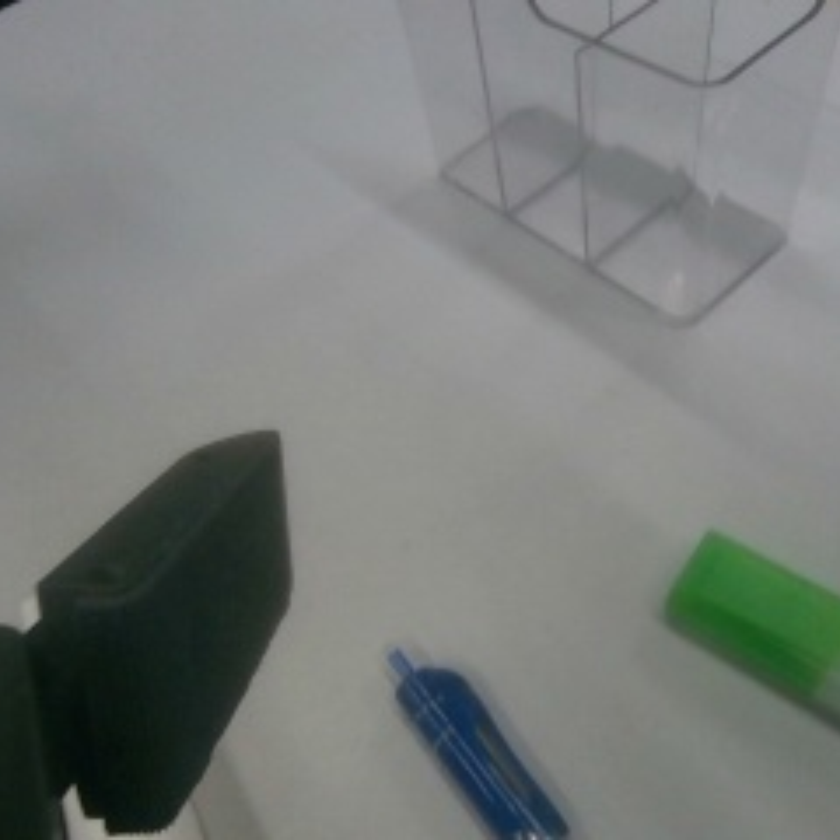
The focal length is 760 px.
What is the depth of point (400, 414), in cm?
24.1
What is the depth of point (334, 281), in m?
0.278
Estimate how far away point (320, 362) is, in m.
0.257
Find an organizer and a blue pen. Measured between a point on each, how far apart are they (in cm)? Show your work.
Organizer: at (624, 113), depth ≈ 20.0 cm
Blue pen: at (446, 708), depth ≈ 18.1 cm
Offset across the image ≈ 15.6 cm
Depth offset = 20.0 − 18.1 = 1.9 cm
Total distance = √(offset across the image² + depth offset²) = √(15.6² + 1.9²) = 15.7 cm
